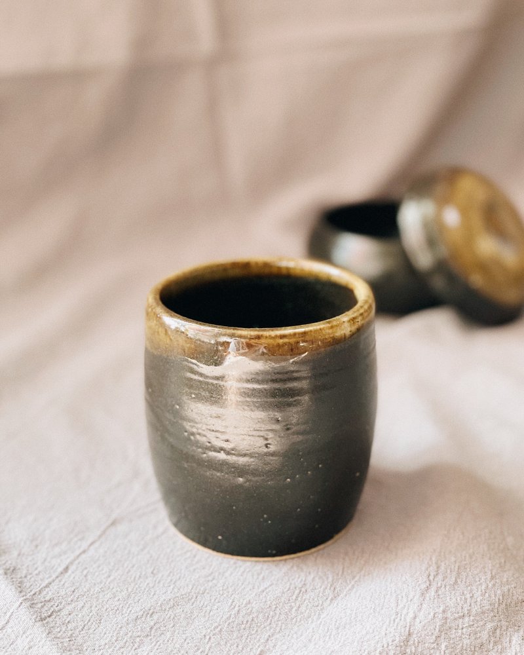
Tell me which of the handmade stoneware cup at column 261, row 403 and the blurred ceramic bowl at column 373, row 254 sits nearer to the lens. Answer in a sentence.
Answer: Of the handmade stoneware cup at column 261, row 403 and the blurred ceramic bowl at column 373, row 254, the one in front from the camera's view is the handmade stoneware cup.
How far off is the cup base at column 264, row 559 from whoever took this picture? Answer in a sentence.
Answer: The range from the camera to the cup base at column 264, row 559 is 403 mm.
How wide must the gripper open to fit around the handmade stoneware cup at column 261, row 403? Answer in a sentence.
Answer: The estimated width of the handmade stoneware cup at column 261, row 403 is 76 mm.
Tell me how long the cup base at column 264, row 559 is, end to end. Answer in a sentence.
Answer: The object referred to as the cup base at column 264, row 559 is roughly 61 mm long.
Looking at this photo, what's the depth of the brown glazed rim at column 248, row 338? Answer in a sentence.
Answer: The brown glazed rim at column 248, row 338 is at a depth of 366 mm.
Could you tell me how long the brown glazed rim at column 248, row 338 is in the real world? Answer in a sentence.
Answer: Lengthwise, the brown glazed rim at column 248, row 338 comes in at around 76 mm.
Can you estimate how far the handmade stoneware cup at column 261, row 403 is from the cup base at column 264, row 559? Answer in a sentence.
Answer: Between the cup base at column 264, row 559 and the handmade stoneware cup at column 261, row 403, the distance is 66 mm.
